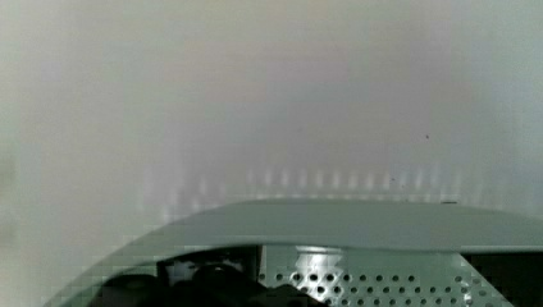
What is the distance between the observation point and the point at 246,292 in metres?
0.092

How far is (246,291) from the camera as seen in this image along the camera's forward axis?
0.092 metres

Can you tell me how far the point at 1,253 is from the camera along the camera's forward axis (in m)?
0.175
